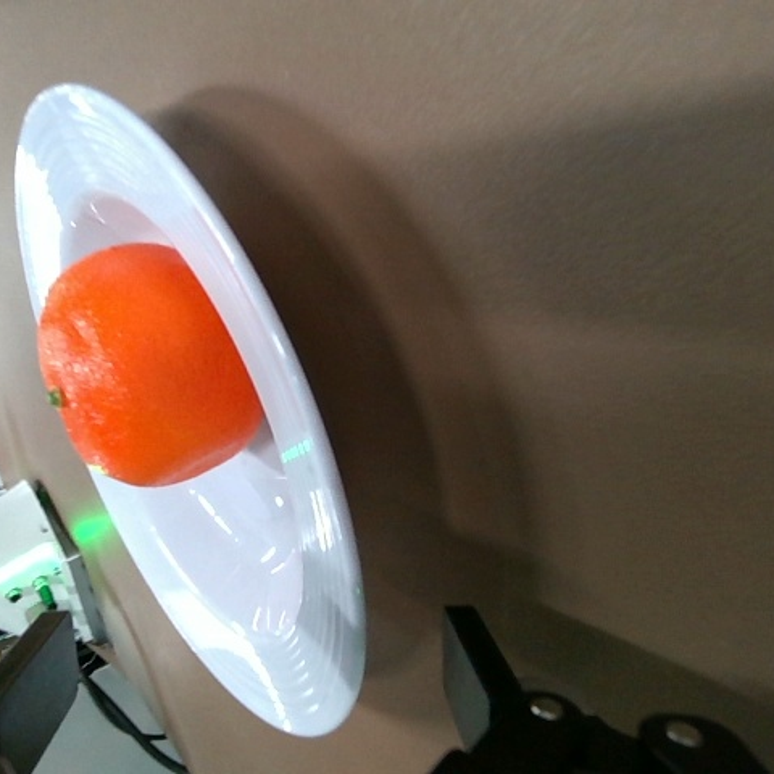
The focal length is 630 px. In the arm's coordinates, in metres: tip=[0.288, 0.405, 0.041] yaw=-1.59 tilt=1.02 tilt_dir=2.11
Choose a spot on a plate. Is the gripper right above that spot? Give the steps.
Plate: pixel (242, 549)
Spot straight below the gripper: (306, 588)
Error right in the picture ~ -0.057 m
Error up in the picture ~ -0.042 m, after correcting for the viewing angle (in raw pixels, the point is above the landing spot)
Picture right, in the arm's axes = (cos(yaw), sin(yaw)) = (cos(-1.59), sin(-1.59)) = (-0.019, -1.000)
Picture up, in the arm's axes = (-sin(yaw), cos(yaw)) = (1.000, -0.019)
Move = error right * picture right + error up * picture up = -0.057 * (-0.019, -1.000) + (-0.042) * (1.000, -0.019) = (-0.041, 0.058) m
Goal = tip + move = (0.288, 0.405) + (-0.041, 0.058) = (0.247, 0.463) m
Length of the move = sqrt((-0.041)**2 + 0.058**2) = 0.071 m
Lined up (within 0.02 m)? 0.071 >= 0.02, so no
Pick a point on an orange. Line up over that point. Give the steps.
Orange: pixel (145, 374)
Spot straight below the gripper: (306, 588)
Error right in the picture ~ -0.049 m
Error up in the picture ~ 0.052 m
Picture right, in the arm's axes = (cos(yaw), sin(yaw)) = (cos(-1.59), sin(-1.59)) = (-0.019, -1.000)
Picture up, in the arm's axes = (-sin(yaw), cos(yaw)) = (1.000, -0.019)
Move = error right * picture right + error up * picture up = -0.049 * (-0.019, -1.000) + 0.052 * (1.000, -0.019) = (0.053, 0.048) m
Goal = tip + move = (0.288, 0.405) + (0.053, 0.048) = (0.341, 0.453) m
Length of the move = sqrt(0.053**2 + 0.048**2) = 0.072 m
Lined up already (within 0.02 m)? 0.072 >= 0.02, so no
